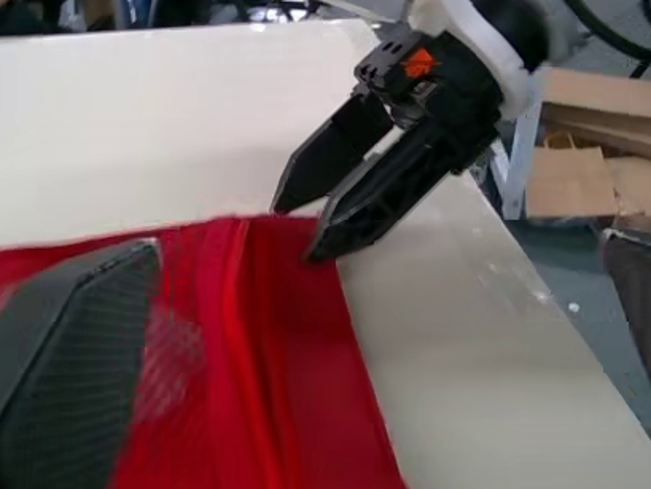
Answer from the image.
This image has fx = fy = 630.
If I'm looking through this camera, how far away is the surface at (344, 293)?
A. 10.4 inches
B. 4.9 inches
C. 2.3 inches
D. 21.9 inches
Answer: A. 10.4 inches
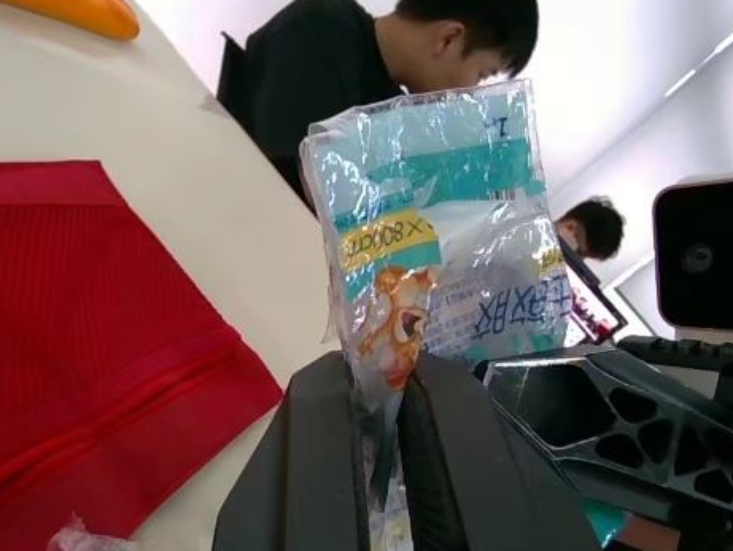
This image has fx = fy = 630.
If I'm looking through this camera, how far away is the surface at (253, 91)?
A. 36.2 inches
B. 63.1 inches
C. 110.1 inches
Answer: A. 36.2 inches
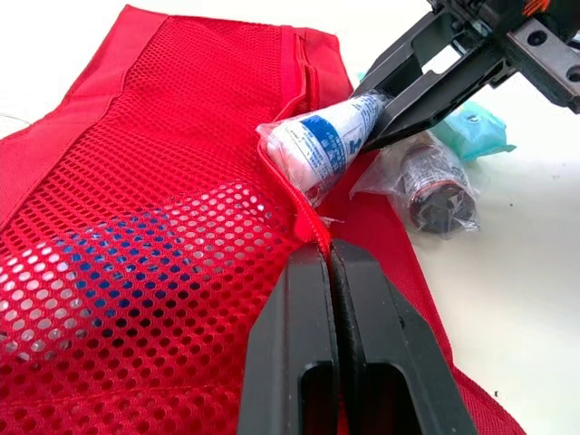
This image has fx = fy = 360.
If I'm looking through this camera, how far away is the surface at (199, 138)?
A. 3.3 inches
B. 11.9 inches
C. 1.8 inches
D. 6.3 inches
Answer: D. 6.3 inches
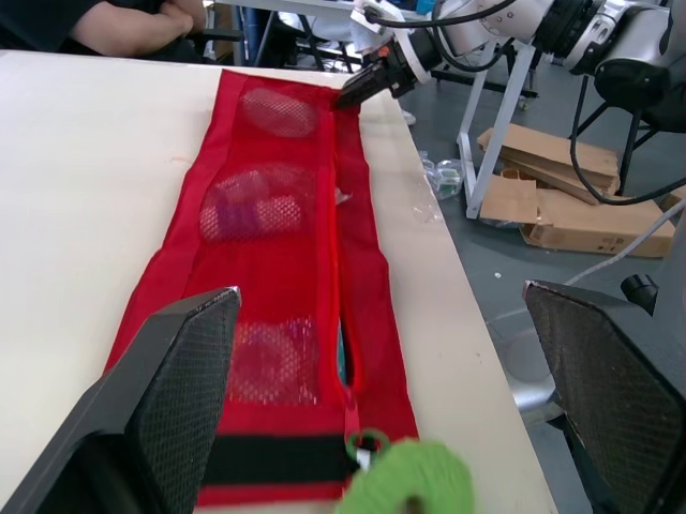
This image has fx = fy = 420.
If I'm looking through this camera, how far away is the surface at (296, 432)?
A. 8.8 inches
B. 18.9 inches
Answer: A. 8.8 inches
